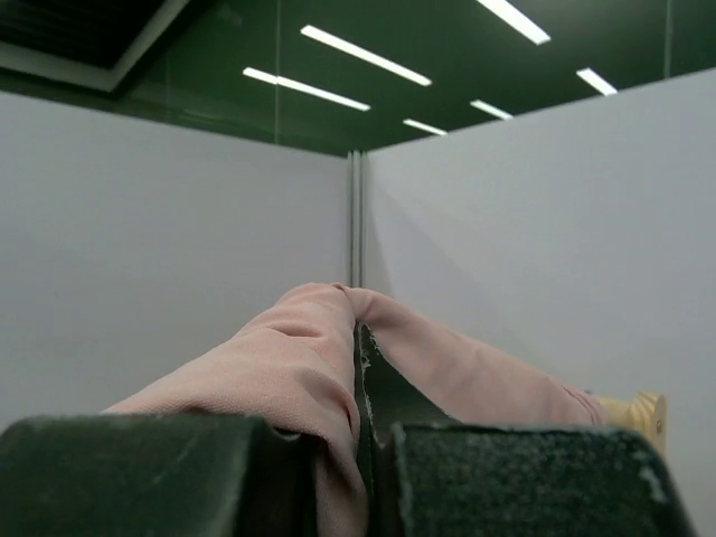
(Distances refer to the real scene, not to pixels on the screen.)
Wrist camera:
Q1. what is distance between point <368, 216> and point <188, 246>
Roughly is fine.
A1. It comes to 409 millimetres.

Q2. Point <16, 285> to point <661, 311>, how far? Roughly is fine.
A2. Approximately 895 millimetres.

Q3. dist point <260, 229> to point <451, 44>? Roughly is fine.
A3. About 785 millimetres apart.

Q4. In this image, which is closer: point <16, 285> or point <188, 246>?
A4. Pretty sure it's point <16, 285>.

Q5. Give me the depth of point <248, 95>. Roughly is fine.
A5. That's 1571 millimetres.

